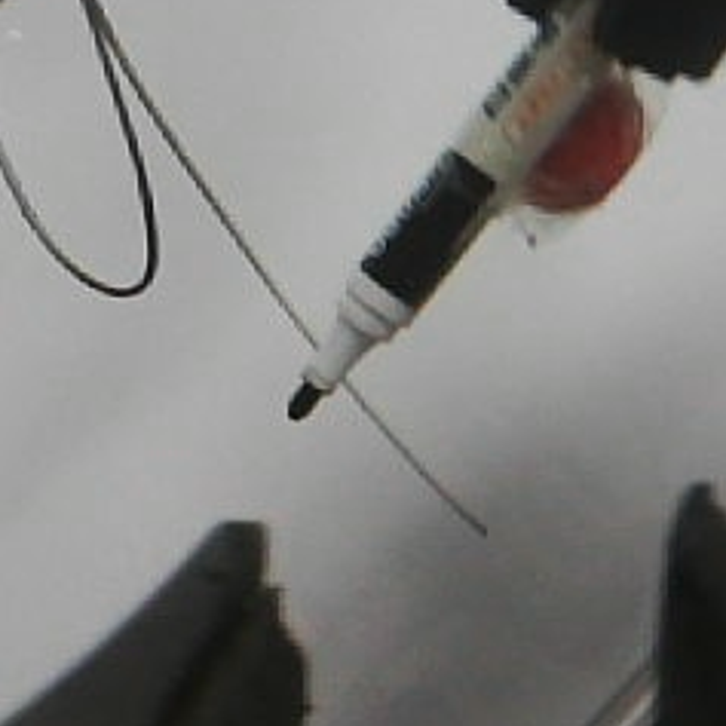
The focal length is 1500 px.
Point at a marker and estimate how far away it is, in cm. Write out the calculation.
Location: (559, 68)
Endpoints: (417, 187), (476, 236)
Size in pixels = √((476 - 417)² + (236 - 187)²) = 77 px
Real size ≈ 1.4 cm
Depth = focal length · real size / size in pixels = 1500 · 1.4 / 77 = 27.3 cm
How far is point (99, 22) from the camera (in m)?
0.413
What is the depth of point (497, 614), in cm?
45.8
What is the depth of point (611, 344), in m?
0.486
